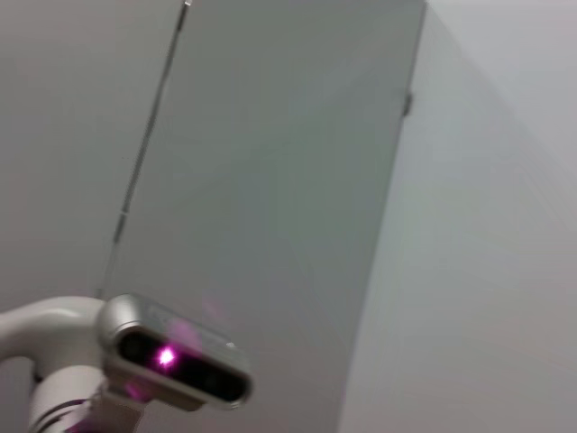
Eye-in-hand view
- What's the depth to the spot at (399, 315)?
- 79.7 centimetres
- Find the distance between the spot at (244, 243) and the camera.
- 80.4 centimetres
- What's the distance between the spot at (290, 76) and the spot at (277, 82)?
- 2.6 centimetres
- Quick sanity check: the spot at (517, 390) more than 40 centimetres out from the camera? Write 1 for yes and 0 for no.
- 1
